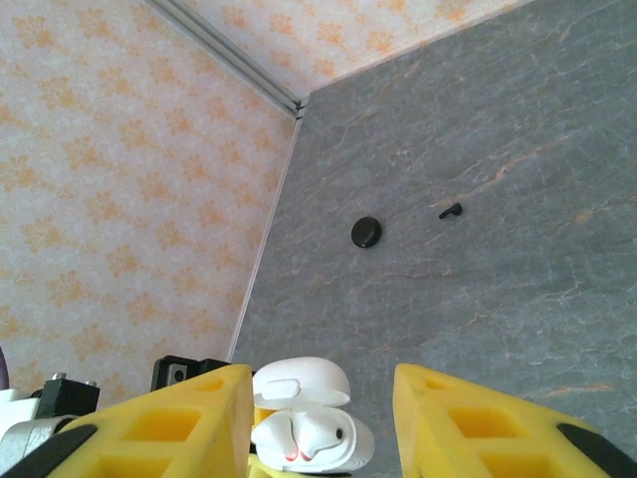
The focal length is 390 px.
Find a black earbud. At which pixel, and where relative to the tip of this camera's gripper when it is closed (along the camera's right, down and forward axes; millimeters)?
(450, 210), offset (167, -68, 414)

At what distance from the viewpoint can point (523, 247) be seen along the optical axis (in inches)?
17.14

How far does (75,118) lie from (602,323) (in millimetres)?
768

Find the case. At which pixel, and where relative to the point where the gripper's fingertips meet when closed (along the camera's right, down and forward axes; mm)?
[313,443], offset (-4, 40, 47)

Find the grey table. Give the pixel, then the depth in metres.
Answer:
[518,279], 0.426 metres

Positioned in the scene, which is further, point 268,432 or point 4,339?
point 4,339

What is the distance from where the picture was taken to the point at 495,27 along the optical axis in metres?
0.582

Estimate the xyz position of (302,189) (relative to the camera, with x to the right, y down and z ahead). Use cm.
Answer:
(-4.0, -9.0, 76.5)

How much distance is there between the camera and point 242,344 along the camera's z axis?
714 mm

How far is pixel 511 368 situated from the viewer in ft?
1.307

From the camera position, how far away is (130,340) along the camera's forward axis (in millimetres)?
678

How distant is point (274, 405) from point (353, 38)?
0.721 m

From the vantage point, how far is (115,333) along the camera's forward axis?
2.169 ft

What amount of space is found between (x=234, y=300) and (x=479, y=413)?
79.5 cm

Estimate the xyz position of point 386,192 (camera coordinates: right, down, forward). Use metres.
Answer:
(0.100, -0.067, 0.607)

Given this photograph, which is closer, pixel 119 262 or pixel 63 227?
pixel 63 227

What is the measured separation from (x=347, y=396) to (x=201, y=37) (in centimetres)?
81.4

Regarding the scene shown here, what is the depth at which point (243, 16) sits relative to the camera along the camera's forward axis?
2.426ft

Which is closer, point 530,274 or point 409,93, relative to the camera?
point 530,274

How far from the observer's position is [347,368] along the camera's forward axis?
536mm
